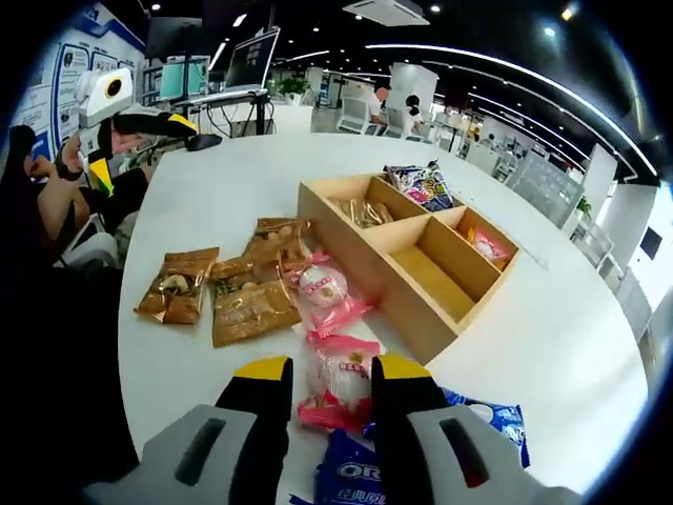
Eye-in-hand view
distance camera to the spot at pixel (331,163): 0.422 m
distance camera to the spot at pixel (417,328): 0.135 m
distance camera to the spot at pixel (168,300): 0.134 m
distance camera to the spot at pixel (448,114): 2.750 m
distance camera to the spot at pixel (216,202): 0.260 m
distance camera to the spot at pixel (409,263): 0.214 m
